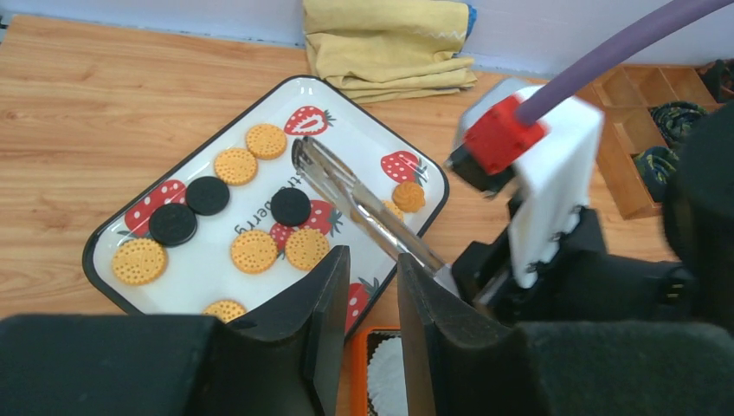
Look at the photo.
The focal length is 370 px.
the surface at (532,378) camera range: 3.1 cm
camera-to-surface at (190,228) distance: 39.3 cm
depth to the surface at (415,326): 8.3 cm
distant one of the surface at (709,23), the surface at (236,207): the surface at (709,23)
distance camera to the surface at (224,193): 41.8 cm
the surface at (482,123) depth (from camera): 12.4 cm
